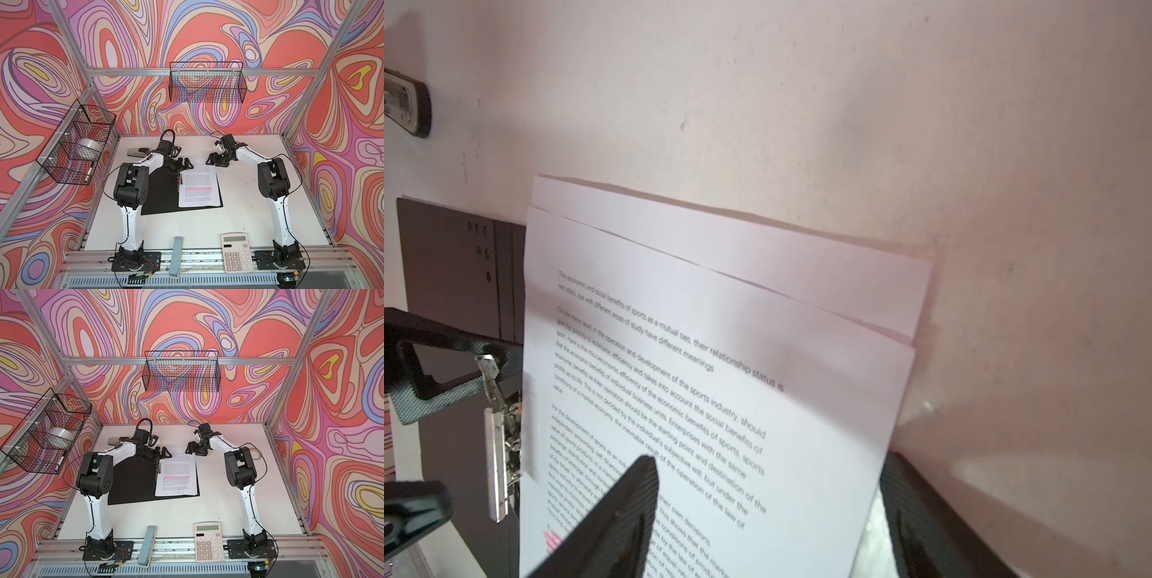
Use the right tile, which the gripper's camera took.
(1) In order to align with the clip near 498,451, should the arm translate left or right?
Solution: With the gripper as reference, the clip near 498,451 sits to the left.
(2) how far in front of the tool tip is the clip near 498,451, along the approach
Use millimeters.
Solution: In the pointing direction, the distance still to close between the jaws and the clip near 498,451 is 77 millimeters.
